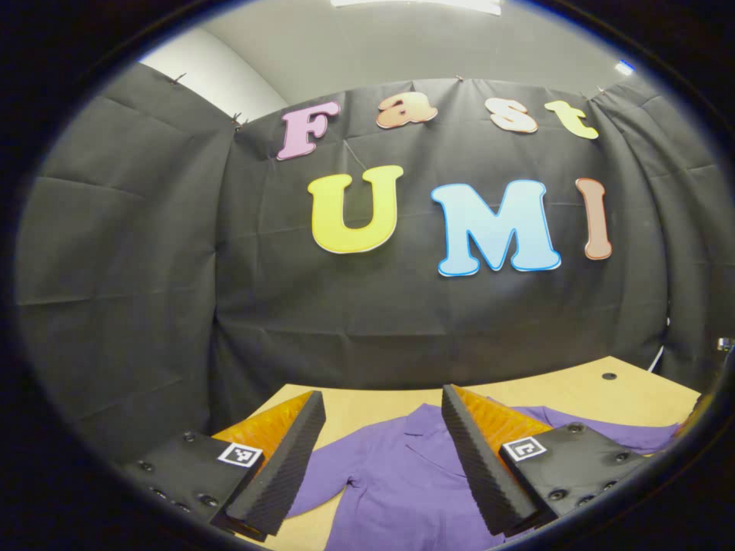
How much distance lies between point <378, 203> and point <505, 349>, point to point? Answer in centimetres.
Approximately 69.8 cm.

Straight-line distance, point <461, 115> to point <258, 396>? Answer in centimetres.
Approximately 163.6 cm.

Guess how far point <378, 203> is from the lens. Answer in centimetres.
Approximately 82.3 cm.

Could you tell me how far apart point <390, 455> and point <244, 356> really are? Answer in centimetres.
Approximately 81.6 cm.

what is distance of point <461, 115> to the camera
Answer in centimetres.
Approximately 76.0 cm.

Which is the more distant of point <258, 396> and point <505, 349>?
Point <258, 396>.

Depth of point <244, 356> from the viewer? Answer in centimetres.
Approximately 92.5 cm.

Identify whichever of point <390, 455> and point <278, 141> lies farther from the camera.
Point <278, 141>.

